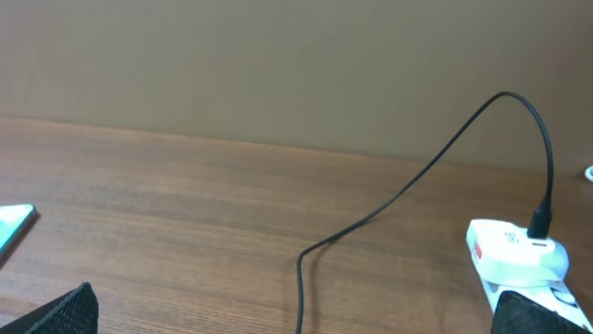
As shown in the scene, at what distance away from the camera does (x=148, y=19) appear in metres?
0.598

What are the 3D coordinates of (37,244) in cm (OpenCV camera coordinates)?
(-25.6, 7.7, 40.3)

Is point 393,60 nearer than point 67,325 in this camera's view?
No

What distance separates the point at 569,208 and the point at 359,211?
26.8 centimetres

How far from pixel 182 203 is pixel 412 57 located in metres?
0.358

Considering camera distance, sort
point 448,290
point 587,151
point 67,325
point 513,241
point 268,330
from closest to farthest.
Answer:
point 67,325 < point 268,330 < point 513,241 < point 448,290 < point 587,151

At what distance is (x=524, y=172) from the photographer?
594mm

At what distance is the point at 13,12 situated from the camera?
62.9cm

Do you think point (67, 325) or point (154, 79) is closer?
point (67, 325)

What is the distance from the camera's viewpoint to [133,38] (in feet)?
2.018

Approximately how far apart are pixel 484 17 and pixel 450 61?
6.7 cm

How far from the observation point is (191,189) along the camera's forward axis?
511 millimetres

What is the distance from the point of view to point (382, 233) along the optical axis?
0.444 m

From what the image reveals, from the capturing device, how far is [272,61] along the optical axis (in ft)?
1.950

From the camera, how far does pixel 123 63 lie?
63.6 cm

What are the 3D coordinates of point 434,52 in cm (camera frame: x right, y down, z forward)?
(18.6, -15.5, 54.9)

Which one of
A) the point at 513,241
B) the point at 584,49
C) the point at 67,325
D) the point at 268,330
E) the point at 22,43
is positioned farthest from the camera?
the point at 22,43

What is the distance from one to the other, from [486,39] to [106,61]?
1.828ft

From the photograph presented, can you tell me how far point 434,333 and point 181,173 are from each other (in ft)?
1.201

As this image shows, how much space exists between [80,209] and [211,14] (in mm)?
315

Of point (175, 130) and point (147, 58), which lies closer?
point (147, 58)

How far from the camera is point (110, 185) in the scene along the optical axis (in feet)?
1.686

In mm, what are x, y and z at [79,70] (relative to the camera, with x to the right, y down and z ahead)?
(-351, -156, 655)
